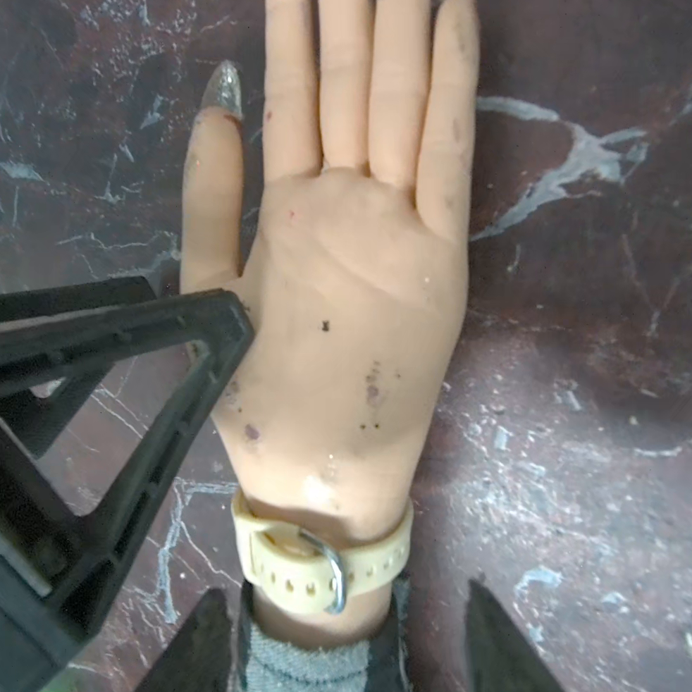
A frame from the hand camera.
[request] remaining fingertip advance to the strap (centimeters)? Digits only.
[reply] 2.9
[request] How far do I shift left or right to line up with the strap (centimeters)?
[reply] left: 1.5
